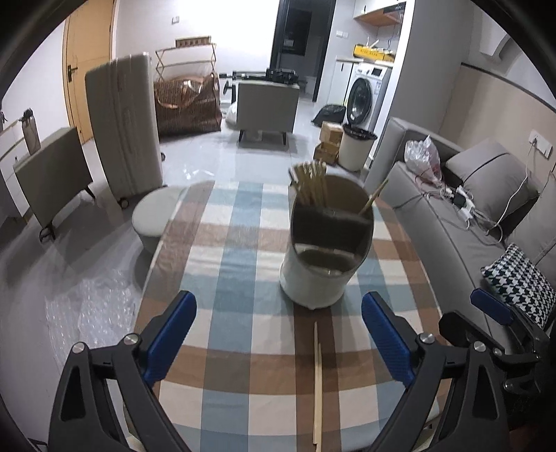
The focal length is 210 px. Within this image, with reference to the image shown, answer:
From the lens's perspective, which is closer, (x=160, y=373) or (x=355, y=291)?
(x=160, y=373)

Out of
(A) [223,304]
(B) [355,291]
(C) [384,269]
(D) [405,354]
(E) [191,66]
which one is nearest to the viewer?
(D) [405,354]

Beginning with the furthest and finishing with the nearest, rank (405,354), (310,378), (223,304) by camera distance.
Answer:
(223,304)
(310,378)
(405,354)

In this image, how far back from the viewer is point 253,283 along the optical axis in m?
0.354

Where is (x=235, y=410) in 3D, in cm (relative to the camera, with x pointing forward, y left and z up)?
(21.1, 5.7, -23.0)

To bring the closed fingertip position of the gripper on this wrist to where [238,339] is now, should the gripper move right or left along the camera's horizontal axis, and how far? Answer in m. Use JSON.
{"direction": "left", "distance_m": 0.057}

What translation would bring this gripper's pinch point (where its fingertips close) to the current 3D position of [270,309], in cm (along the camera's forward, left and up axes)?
(19.5, 1.2, -7.9)

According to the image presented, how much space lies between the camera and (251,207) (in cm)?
48.3

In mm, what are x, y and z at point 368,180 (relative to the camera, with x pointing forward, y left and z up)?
(1112, -514, 320)

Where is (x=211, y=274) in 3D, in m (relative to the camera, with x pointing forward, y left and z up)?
(0.354, 0.115, -0.065)

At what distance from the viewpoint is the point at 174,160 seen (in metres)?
1.259

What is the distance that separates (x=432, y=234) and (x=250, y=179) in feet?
3.174

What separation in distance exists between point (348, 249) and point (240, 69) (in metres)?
2.555

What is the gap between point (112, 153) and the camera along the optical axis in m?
0.685

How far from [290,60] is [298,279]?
4.404 meters

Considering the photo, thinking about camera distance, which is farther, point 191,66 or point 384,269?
point 191,66

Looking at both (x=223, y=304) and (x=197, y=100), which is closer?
(x=223, y=304)

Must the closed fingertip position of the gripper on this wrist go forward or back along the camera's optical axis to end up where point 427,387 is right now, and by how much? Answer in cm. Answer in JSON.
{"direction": "back", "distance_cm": 8.8}

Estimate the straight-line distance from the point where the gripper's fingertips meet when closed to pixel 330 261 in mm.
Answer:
158

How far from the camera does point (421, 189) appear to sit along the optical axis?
694 millimetres

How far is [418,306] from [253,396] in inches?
13.73

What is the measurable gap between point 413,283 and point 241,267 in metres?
0.362

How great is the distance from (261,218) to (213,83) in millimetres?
1615

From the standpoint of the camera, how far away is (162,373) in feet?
0.211

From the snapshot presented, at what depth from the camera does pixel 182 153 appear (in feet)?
4.388

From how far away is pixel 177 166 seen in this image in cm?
121.2

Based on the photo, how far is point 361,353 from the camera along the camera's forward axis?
28.6cm
